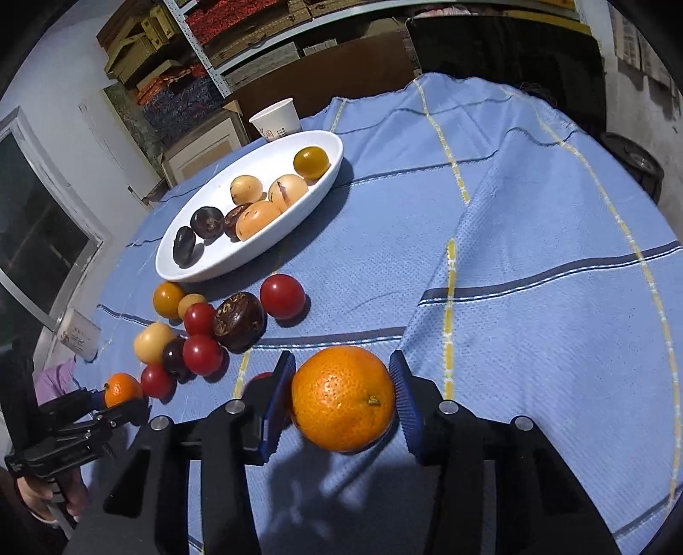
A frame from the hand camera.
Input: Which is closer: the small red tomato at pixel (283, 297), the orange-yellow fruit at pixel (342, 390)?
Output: The orange-yellow fruit
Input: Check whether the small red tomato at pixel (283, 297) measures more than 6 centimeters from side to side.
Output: No
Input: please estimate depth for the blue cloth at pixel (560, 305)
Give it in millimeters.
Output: Approximately 108 millimeters
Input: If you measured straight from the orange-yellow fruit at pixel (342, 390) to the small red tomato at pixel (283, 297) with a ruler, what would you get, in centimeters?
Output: Approximately 8.1 centimeters
